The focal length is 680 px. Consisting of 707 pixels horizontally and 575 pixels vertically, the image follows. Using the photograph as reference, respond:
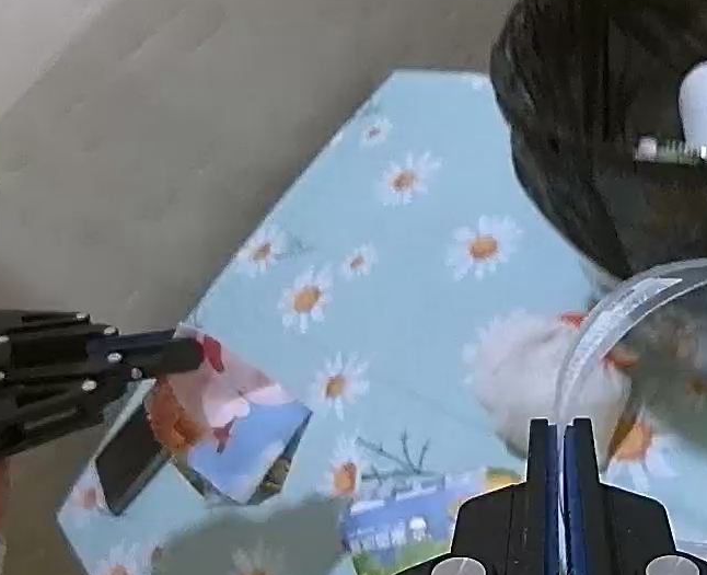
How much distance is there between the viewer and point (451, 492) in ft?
1.141

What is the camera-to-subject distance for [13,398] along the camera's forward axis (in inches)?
11.10

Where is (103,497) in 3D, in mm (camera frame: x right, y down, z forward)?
(-239, 186, 570)

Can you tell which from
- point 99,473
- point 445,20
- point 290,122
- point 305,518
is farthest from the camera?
point 445,20

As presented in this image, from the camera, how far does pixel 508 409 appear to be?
350 millimetres

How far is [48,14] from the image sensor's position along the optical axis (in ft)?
1.756

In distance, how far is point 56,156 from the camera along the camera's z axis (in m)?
0.572

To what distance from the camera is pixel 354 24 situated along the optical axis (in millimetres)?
730

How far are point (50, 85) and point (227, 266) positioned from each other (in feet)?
0.873

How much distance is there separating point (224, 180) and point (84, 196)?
0.152m

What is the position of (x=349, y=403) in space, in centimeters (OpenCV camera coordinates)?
(-0.4, 8.1, 47.0)

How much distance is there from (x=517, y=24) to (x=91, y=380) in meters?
0.268

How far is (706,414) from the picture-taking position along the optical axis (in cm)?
32.0

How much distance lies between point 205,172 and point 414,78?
243 millimetres

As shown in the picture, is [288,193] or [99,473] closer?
[99,473]

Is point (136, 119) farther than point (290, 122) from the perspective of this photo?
No

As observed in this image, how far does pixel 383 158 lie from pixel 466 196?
0.423ft

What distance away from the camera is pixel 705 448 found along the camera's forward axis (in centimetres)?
30.9

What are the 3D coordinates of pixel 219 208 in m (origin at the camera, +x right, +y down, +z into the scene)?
(-0.142, -0.079, 0.691)

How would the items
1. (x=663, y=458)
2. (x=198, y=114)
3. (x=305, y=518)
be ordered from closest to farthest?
1. (x=663, y=458)
2. (x=305, y=518)
3. (x=198, y=114)

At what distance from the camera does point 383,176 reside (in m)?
0.615

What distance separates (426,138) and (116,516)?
443mm
